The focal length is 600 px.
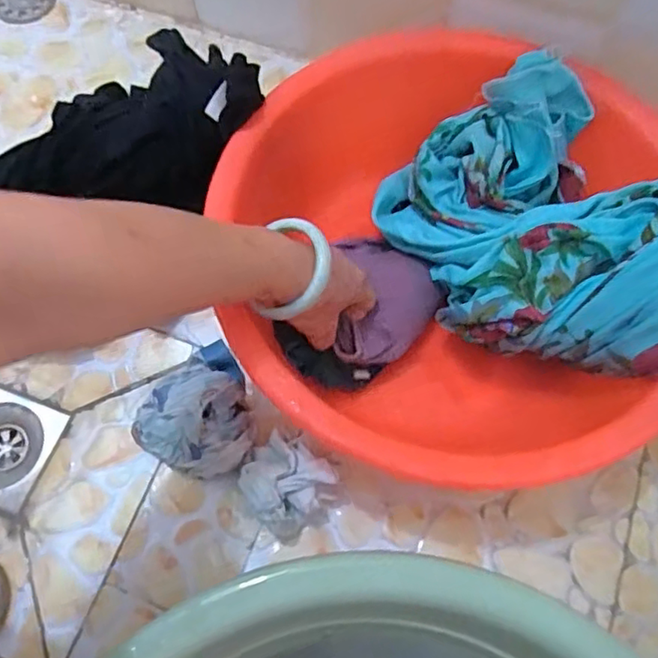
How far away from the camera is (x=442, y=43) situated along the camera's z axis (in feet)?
1.739

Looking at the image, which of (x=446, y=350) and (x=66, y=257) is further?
(x=446, y=350)

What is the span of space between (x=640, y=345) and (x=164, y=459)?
37.9 centimetres

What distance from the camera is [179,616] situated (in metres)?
0.338

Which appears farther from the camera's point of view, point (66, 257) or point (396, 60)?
point (396, 60)

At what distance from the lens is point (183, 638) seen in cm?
33.4

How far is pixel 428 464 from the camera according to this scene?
0.408 metres

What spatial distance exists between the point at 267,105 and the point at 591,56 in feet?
1.008

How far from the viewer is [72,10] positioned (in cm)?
71.0

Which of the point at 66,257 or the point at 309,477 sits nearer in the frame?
the point at 66,257

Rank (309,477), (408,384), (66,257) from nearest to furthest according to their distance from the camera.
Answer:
(66,257) < (309,477) < (408,384)

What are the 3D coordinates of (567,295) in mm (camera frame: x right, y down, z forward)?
(180, -25, 449)

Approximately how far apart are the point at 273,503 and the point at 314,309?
0.531 ft

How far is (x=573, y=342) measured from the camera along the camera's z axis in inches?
18.12

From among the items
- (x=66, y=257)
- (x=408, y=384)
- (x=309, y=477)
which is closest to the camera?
(x=66, y=257)

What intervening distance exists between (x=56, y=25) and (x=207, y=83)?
0.354 m

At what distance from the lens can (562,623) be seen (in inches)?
13.12

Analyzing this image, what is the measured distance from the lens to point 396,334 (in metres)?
0.523

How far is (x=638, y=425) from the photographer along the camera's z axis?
15.67 inches

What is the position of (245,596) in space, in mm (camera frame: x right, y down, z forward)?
(-48, 154, 343)

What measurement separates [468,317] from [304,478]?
0.186 m

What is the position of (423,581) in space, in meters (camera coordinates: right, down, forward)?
(0.055, 0.146, 0.344)

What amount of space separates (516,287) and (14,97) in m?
0.582
